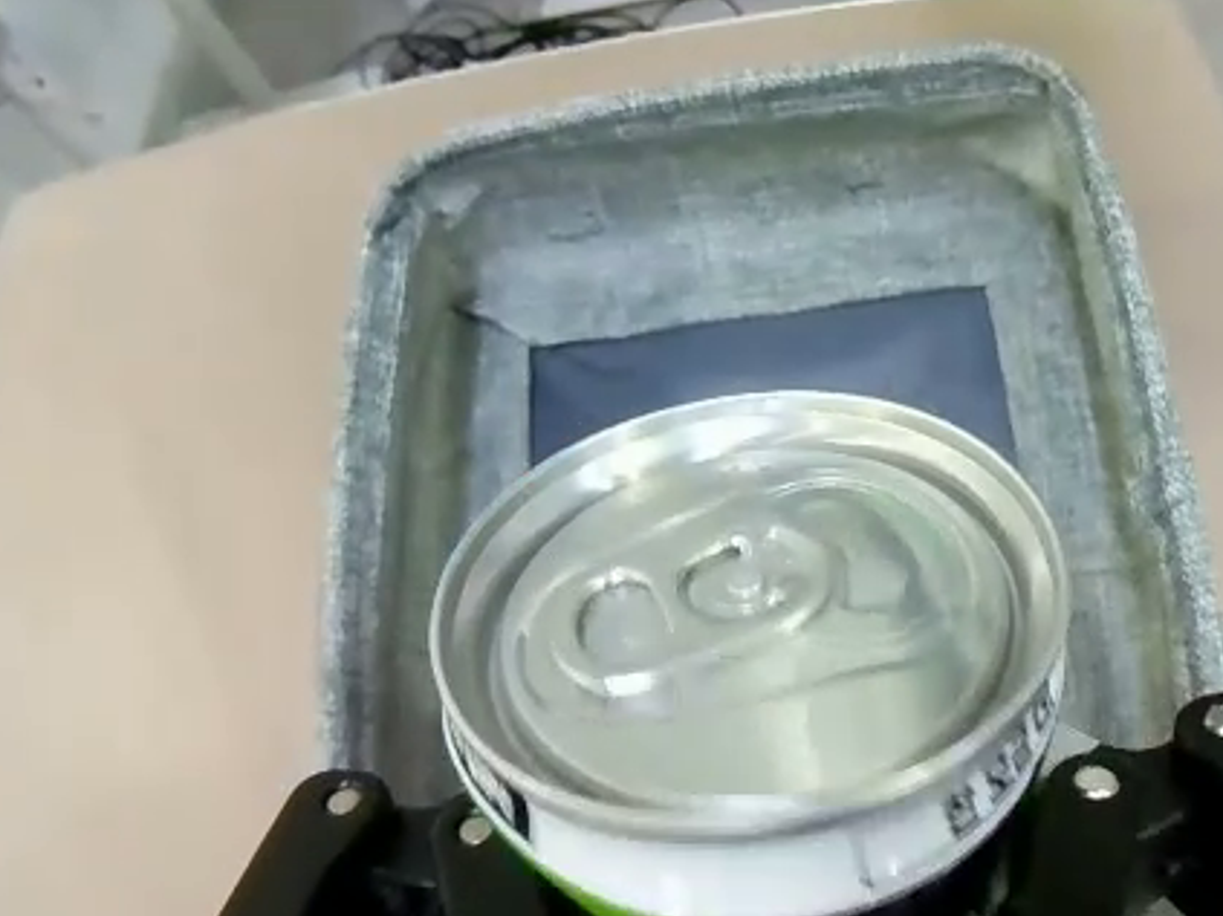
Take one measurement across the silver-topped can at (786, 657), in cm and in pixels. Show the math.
True span ≈ 6.0 cm
Edges: (443, 717), (1067, 608)
Span in the image = √((1067 − 443)² + (717 − 608)²) = 633 px
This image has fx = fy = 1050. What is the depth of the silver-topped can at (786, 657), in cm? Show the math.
Depth = focal length × true span ÷ span in the image = 1050 × 6.0 ÷ 633 = 10.0 cm
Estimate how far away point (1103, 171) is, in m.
0.27
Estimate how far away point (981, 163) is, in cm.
33.2
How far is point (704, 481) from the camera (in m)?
0.11
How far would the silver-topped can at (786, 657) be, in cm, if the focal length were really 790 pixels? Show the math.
Depth = focal length × true span ÷ span in the image = 790 × 6.0 ÷ 633 = 7.5 cm
